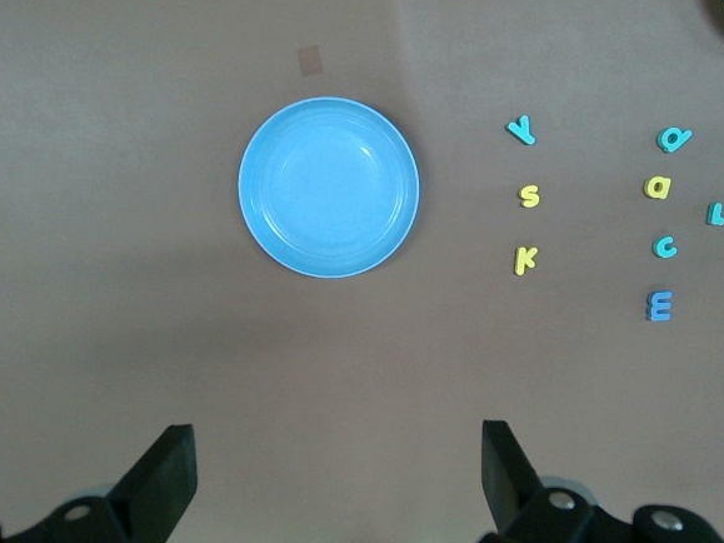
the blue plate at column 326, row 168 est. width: 196 millimeters
